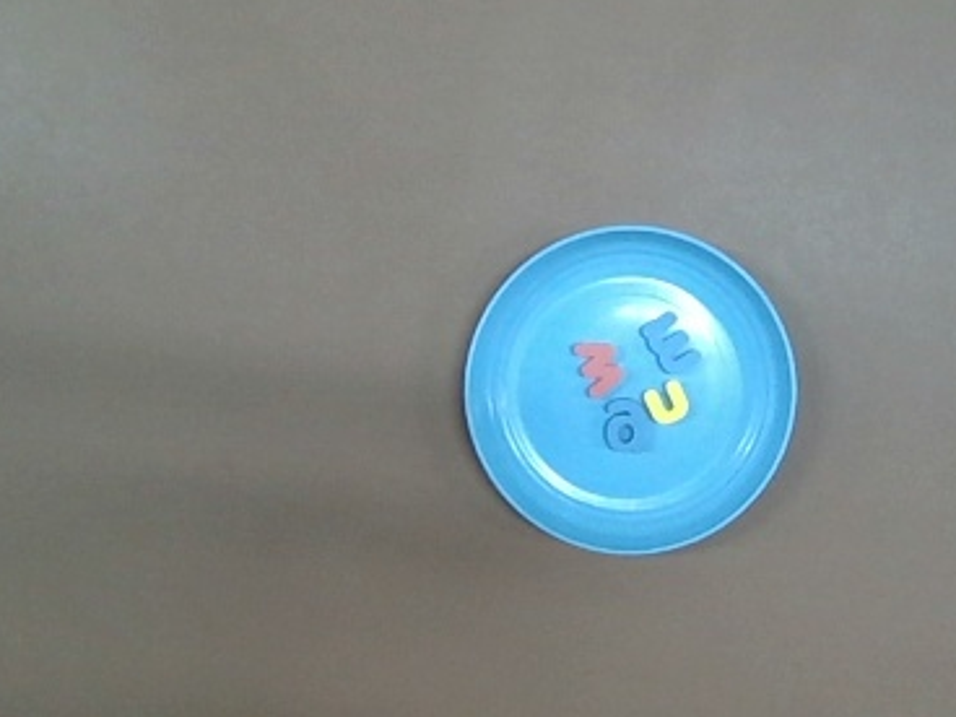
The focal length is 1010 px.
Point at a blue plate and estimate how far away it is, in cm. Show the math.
Position in the image: (632, 367)
Endpoints: (466, 389), (796, 389)
Apparent size = 796 - 466 = 330 px
Real size ~ 19.7 cm
Depth = focal length * real size / apparent size = 1010 * 19.7 / 330 = 60.3 cm
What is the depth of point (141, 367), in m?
0.628
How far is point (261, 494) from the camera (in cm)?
63.5
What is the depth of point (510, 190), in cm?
61.1
